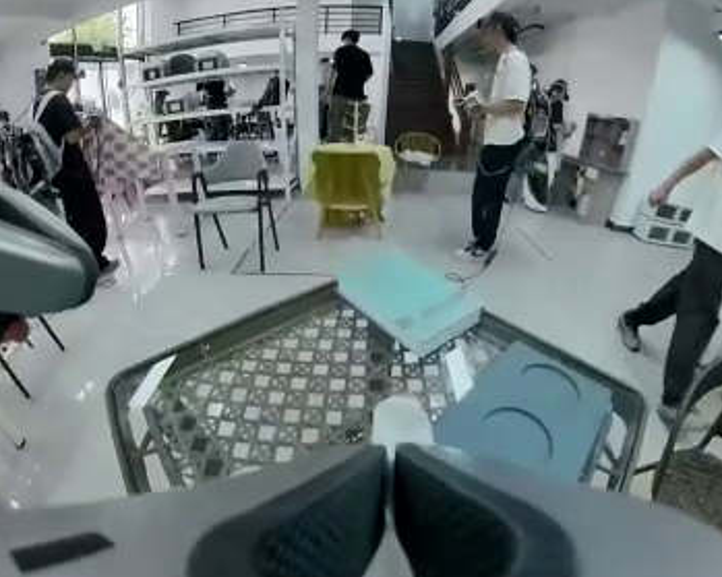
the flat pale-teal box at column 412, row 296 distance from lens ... 558 millimeters
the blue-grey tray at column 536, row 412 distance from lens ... 301 millimeters
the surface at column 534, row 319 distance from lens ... 1619 millimeters
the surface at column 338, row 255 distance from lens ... 2241 millimeters
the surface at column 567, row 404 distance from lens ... 307 millimeters
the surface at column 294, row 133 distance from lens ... 3527 millimeters
